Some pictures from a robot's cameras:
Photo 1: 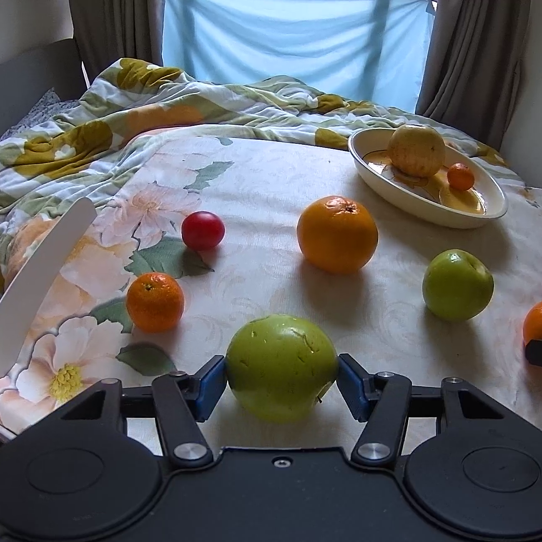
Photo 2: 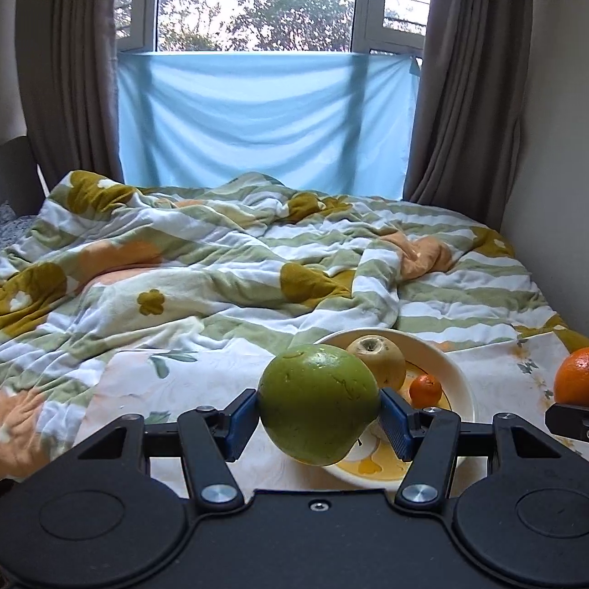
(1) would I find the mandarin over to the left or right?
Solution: right
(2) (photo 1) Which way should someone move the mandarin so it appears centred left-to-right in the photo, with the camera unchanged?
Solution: right
